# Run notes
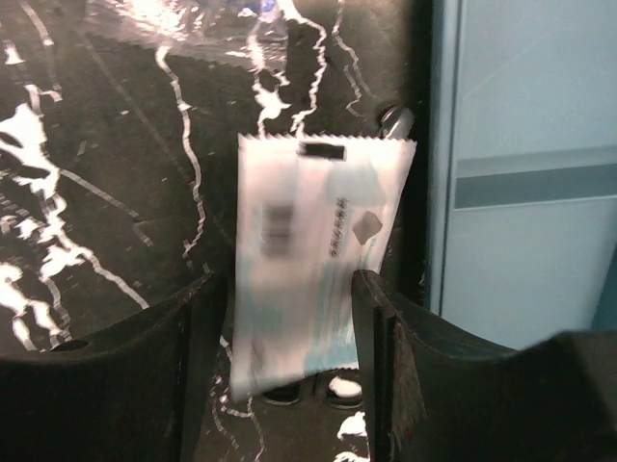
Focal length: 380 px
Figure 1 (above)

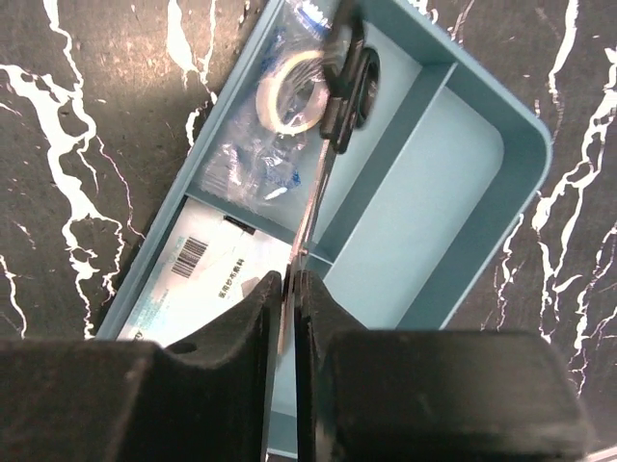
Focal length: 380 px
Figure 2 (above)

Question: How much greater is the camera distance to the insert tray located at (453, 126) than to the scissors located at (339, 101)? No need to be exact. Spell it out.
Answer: four centimetres

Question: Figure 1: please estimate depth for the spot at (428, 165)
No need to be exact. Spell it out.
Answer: twelve centimetres

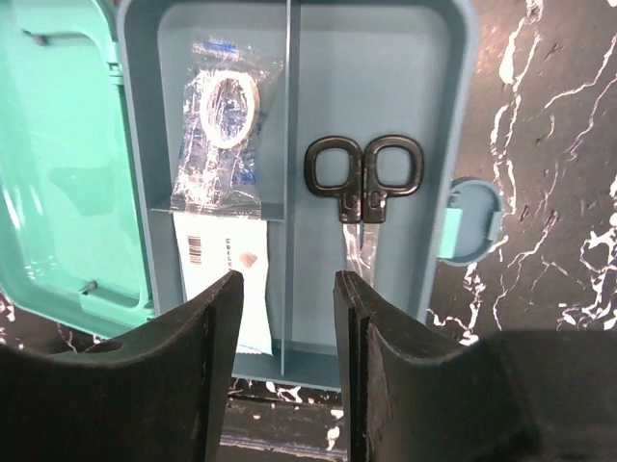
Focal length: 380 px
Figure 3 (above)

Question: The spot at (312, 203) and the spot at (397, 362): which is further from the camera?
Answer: the spot at (312, 203)

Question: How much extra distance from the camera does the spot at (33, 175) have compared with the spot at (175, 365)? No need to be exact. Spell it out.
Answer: nineteen centimetres

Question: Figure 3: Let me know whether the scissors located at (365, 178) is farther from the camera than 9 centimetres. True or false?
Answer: true

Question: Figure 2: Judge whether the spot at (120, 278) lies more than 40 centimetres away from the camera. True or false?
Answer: false

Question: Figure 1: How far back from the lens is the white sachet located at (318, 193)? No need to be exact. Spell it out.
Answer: thirteen centimetres

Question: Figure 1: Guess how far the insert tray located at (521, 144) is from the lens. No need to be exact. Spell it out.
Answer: thirteen centimetres

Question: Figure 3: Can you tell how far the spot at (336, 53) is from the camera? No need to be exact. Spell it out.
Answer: nineteen centimetres

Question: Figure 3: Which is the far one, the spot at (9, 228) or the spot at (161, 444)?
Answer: the spot at (9, 228)

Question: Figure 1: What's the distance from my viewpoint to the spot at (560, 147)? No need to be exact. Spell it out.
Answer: thirteen centimetres

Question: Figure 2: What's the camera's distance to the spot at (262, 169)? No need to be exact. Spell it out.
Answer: eighteen centimetres

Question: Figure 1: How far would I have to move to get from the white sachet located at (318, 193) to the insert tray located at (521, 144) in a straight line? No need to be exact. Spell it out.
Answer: seven centimetres

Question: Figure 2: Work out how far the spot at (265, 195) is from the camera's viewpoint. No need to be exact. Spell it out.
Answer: eighteen centimetres

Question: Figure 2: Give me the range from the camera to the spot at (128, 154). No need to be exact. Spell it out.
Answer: sixteen centimetres

